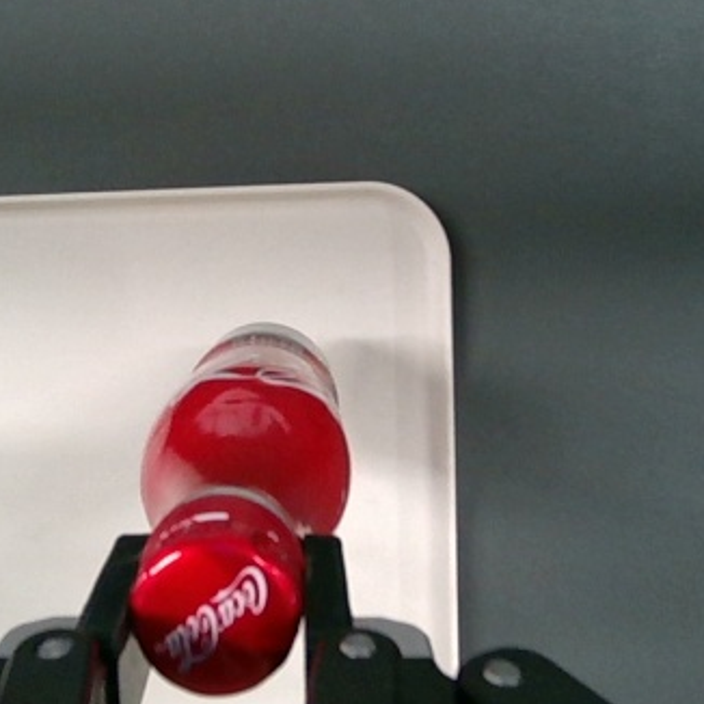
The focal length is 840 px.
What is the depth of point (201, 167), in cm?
37.6
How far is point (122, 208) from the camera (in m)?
0.380
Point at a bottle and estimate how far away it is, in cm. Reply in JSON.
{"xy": [247, 456], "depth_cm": 16.8}
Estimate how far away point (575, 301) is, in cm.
35.5
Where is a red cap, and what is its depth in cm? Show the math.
Location: (219, 586)
Opposite edges: (175, 682), (264, 504)
Span in the image = √((264 - 175)² + (682 - 504)²) = 199 px
Actual span ≈ 3.0 cm
Depth = focal length × actual span / span in the image = 840 × 3.0 / 199 = 12.7 cm
